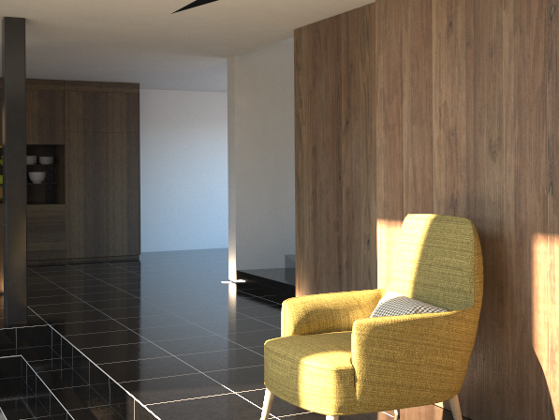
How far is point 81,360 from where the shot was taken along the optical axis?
619cm

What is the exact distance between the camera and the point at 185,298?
876 centimetres

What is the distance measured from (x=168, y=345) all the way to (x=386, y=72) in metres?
2.76

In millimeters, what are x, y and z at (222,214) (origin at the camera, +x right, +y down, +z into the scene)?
(-986, 69, 14388)

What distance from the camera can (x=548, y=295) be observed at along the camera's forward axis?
393cm

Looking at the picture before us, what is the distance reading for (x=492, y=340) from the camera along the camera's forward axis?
4.29 m

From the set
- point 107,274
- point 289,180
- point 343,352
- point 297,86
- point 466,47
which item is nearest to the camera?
point 343,352

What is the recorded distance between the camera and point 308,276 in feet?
25.7

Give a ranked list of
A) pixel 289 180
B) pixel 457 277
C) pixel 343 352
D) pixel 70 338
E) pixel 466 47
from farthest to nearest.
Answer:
1. pixel 289 180
2. pixel 70 338
3. pixel 466 47
4. pixel 457 277
5. pixel 343 352

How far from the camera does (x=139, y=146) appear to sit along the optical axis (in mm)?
12792

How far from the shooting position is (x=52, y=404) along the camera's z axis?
5.78 metres

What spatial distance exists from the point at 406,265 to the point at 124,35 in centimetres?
487

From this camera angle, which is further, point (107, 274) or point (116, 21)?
point (107, 274)

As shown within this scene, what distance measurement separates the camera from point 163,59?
396 inches

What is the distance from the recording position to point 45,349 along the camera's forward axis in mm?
7199

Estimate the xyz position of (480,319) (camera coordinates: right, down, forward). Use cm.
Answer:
(105, 57, 437)

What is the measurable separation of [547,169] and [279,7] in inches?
141

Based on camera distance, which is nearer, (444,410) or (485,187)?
(485,187)

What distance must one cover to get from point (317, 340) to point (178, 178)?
10258 mm

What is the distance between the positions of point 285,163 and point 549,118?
6.29 m

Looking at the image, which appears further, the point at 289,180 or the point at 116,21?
the point at 289,180

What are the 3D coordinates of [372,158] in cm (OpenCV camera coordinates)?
(76, -42, 676)

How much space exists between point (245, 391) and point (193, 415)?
22.0 inches
